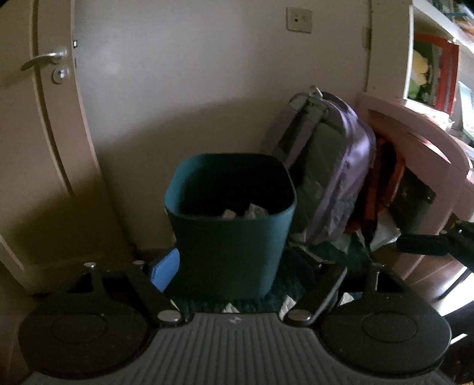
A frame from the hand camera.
**how long is the thing, the teal bin @ (231, 237)
a) 6.3in b) 13.7in**
b) 13.7in

**Which has the larger depth value, the pink desk @ (415, 139) or the teal bin @ (231, 237)?
a) the teal bin b) the pink desk**
b) the pink desk

**What is the distance between the camera and the purple backpack @ (331, 165)?
a) 18.8in b) 59.5in c) 33.4in**
a) 18.8in

**How much is the width of the teal bin @ (231, 237)?
a) 0.9in b) 1.8in c) 7.7in d) 3.8in**
c) 7.7in

